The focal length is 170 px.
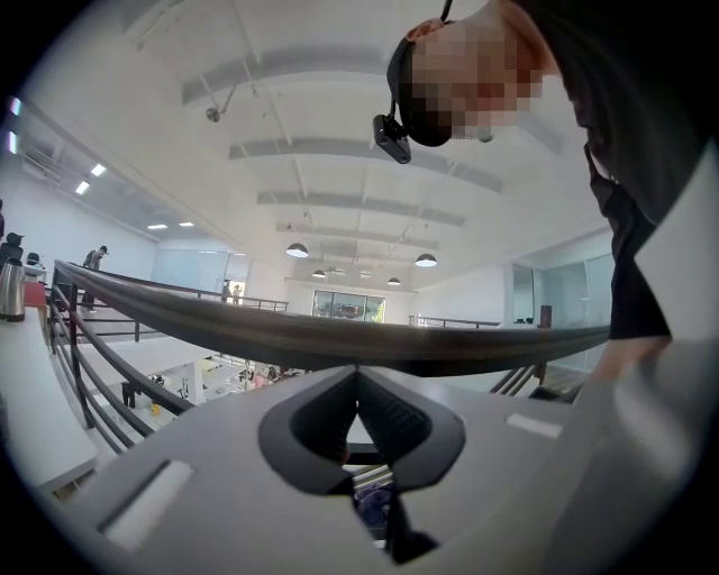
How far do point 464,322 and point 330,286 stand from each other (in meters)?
4.548

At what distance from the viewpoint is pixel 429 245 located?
16.555ft

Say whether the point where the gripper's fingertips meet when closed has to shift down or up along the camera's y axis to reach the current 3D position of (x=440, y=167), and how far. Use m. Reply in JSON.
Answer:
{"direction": "up", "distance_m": 2.086}

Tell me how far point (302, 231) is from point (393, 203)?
2.866 m

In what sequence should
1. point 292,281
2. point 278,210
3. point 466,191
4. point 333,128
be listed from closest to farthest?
point 333,128 → point 466,191 → point 278,210 → point 292,281

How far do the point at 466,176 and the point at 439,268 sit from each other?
303.4 centimetres

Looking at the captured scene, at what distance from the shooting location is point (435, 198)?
3310 mm

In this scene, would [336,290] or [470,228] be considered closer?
[470,228]

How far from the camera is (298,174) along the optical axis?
3.054m

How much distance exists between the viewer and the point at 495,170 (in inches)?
86.31

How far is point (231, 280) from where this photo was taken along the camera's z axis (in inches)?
178.42

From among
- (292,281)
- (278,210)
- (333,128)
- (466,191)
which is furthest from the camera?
(292,281)

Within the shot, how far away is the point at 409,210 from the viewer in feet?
12.341

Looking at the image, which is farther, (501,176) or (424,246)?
(424,246)

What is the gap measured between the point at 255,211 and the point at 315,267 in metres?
3.023

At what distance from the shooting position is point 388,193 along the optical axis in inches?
136.31

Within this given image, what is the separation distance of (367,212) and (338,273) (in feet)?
9.365

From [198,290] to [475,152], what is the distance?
5.383 m

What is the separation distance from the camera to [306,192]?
141.48 inches

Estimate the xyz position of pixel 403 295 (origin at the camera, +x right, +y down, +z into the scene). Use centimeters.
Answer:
(183.6, 41.0, 649.0)

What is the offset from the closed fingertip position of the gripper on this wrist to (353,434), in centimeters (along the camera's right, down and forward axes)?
(-4.5, 155.2, 138.2)

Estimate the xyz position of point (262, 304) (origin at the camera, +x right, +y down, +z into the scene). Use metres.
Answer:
(-3.048, 0.631, 5.077)

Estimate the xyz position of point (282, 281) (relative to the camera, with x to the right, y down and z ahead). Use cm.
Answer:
(-288.7, -16.1, 631.5)

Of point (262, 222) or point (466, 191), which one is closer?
point (466, 191)

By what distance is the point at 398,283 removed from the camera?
6066 millimetres

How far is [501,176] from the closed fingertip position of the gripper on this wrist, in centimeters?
405.2

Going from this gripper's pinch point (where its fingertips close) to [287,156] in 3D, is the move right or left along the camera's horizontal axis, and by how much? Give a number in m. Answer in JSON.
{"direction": "left", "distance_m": 1.226}
